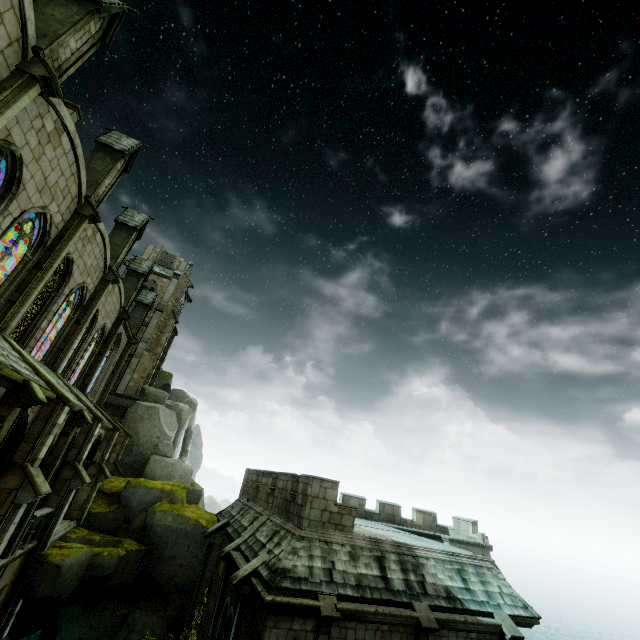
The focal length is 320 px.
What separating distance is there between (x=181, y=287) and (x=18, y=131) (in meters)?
28.4

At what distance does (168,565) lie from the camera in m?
19.7

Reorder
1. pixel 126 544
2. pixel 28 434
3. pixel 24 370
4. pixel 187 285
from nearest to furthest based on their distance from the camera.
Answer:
1. pixel 24 370
2. pixel 28 434
3. pixel 126 544
4. pixel 187 285

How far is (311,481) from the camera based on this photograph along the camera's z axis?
43.3 ft

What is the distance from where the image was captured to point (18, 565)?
13086 mm

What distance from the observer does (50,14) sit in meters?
9.66

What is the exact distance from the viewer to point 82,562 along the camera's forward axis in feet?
50.2

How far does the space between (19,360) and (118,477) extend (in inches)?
735

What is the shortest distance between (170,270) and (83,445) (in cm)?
2530

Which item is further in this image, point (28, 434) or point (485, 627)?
point (485, 627)

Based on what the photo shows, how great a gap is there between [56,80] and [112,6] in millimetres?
4203

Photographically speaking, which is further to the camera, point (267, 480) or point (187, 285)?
point (187, 285)

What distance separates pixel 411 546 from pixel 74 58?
72.2 ft

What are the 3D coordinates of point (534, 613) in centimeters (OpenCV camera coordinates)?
(891, 1219, 1329)

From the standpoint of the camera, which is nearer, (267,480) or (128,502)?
(267,480)

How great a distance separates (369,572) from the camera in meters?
11.9

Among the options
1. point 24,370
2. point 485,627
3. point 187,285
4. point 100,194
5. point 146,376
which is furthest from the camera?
point 187,285

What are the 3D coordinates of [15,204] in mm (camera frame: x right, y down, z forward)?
(-10036, -3807, 10547)

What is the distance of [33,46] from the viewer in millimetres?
8992

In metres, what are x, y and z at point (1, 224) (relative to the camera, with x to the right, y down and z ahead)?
(-10.23, -3.07, 10.27)

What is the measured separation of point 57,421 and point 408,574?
46.6 feet

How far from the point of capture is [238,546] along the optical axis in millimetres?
14859

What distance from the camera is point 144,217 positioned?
21.6 m
